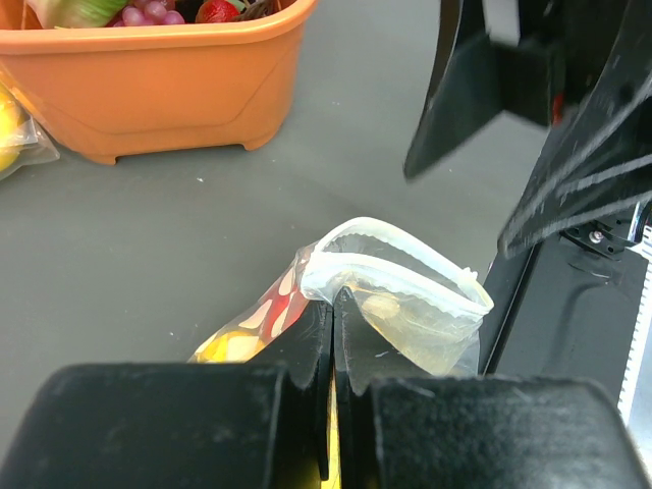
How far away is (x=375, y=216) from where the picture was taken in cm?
41.5

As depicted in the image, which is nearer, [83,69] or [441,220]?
[83,69]

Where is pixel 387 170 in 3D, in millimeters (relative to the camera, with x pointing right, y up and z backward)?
(62, 82, -439)

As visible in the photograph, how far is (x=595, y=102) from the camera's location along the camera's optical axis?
0.503 ft

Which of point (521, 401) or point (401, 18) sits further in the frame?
point (401, 18)

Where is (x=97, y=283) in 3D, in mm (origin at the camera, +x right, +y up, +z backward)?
(-208, -34, -351)

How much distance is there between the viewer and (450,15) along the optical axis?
209mm

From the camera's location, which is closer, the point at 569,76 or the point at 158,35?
the point at 569,76

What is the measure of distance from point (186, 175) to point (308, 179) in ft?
0.41

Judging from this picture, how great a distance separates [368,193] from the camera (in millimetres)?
424

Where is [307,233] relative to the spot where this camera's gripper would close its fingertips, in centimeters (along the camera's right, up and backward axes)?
(-2.5, 3.0, -24.7)

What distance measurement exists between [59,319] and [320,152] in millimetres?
293

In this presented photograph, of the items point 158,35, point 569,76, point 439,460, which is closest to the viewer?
point 439,460

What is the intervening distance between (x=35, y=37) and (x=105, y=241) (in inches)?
7.09

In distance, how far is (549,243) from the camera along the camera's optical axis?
0.43 m

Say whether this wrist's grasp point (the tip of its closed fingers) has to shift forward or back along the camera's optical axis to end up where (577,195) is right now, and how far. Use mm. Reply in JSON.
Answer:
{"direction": "forward", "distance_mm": 30}

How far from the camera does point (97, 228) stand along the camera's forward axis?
37.0 cm

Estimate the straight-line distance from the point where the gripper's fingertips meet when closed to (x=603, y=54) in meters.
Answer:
0.15

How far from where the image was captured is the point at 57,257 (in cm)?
35.5

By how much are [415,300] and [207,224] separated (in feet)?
0.88

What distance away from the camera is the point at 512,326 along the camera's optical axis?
38.5cm

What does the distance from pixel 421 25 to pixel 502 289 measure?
0.37m

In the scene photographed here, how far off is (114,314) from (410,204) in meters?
0.30

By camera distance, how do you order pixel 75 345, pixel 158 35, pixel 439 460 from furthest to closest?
pixel 75 345 → pixel 158 35 → pixel 439 460

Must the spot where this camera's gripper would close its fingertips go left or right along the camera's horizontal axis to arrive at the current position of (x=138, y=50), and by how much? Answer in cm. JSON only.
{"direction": "left", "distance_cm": 12.9}

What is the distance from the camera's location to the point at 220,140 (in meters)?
0.39

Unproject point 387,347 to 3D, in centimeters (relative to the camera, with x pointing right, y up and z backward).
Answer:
(1.3, -2.4, -9.4)
